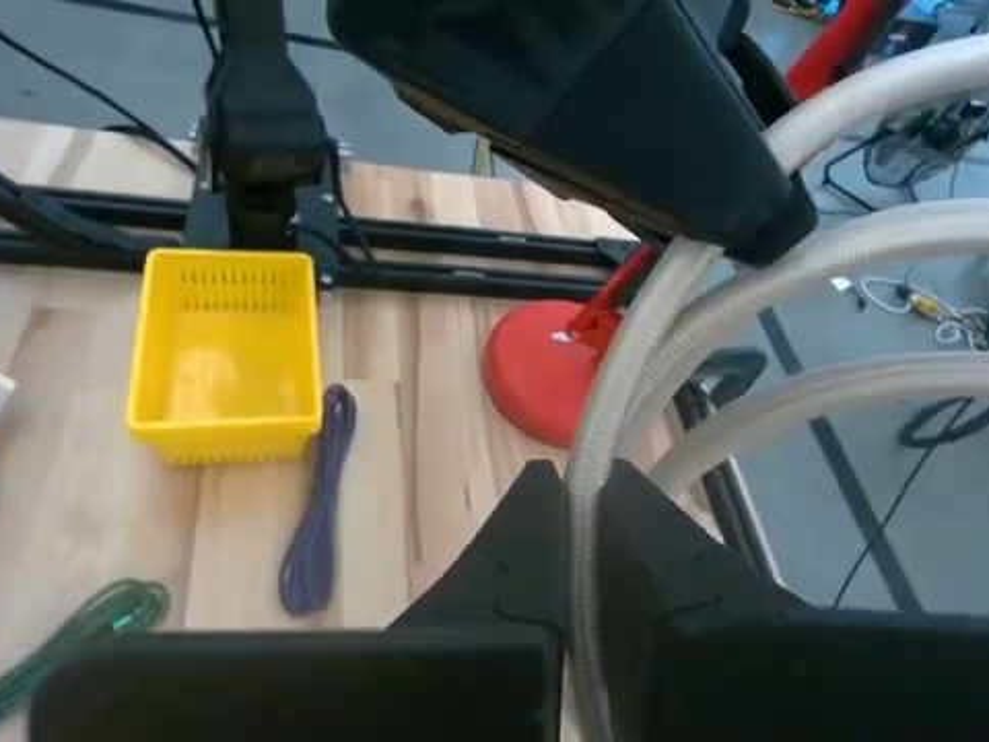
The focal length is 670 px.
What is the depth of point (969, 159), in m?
3.183
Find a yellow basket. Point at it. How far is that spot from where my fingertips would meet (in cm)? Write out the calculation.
Where the fingertips would meet: pixel (568, 489), depth ≈ 10.9 cm
Yellow basket: pixel (227, 353), depth ≈ 51.4 cm
Forward = object depth - fingertip depth = 51.4 - 10.9 = 40.5 cm
Right of the fingertips ≈ -22.3 cm
Down from the fingertips ≈ -3.5 cm
Total distance = sqrt(forward^2 + right^2 + down^2) = sqrt(40.5^2 + (-22.3)^2 + (-3.5)^2) = 46.4 cm
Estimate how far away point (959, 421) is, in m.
1.797
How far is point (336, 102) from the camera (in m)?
2.229
